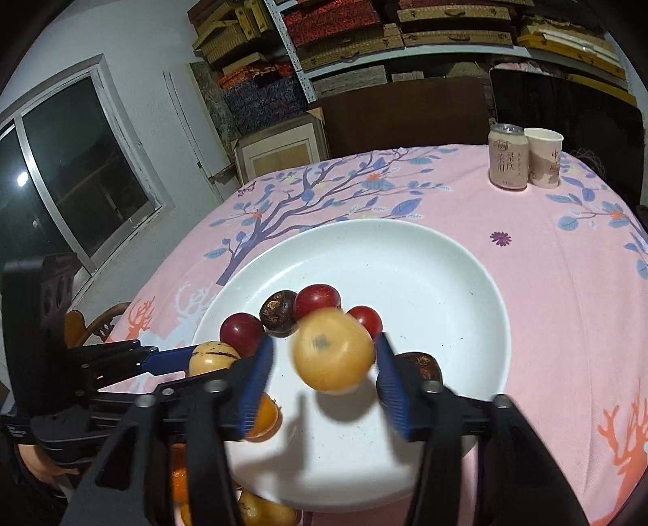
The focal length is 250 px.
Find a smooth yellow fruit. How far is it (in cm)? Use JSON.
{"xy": [333, 351], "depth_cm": 10.3}
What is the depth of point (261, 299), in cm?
25.5
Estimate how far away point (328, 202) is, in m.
0.401
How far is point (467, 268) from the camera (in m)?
0.178
